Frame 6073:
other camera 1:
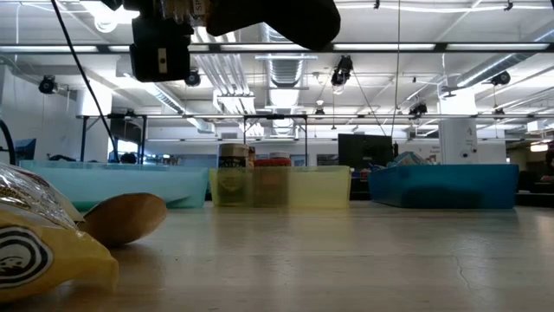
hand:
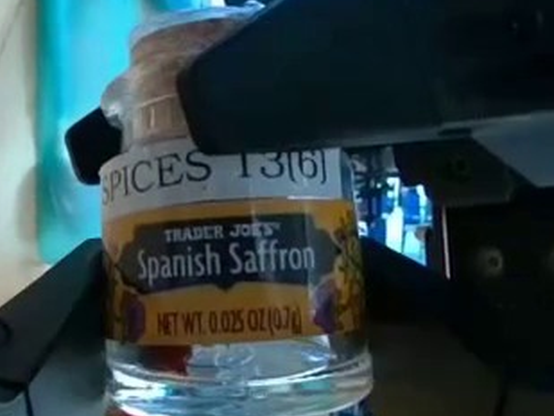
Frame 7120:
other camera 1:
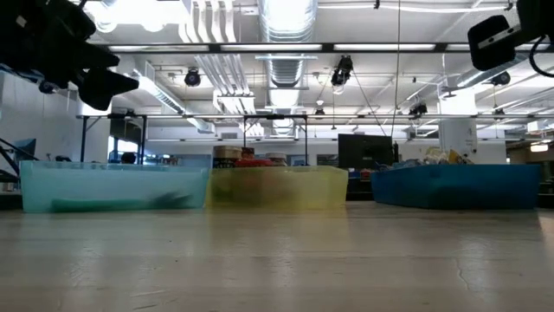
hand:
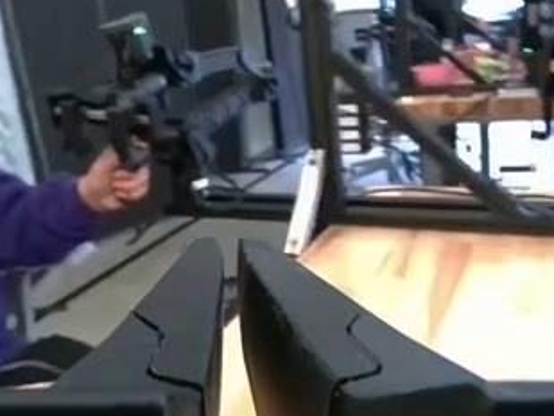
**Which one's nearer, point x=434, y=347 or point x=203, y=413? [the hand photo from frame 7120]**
Point x=203, y=413

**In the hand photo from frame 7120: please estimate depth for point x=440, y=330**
Approx. 54.8 cm

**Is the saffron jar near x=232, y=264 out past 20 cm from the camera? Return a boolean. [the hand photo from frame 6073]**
False

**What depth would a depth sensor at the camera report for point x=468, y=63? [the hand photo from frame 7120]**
Approx. 199.9 cm

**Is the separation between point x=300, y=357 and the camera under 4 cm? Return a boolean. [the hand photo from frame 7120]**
False

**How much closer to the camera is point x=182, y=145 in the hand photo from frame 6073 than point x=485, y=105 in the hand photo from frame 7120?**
159.8 cm

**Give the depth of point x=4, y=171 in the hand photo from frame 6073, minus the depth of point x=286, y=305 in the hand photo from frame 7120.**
25.5 cm

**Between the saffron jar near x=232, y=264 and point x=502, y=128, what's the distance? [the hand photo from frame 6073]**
Approx. 4.8 cm

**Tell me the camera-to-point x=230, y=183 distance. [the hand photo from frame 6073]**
Approx. 8.1 cm

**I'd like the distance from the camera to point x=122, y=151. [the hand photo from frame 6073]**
Approx. 8.8 cm

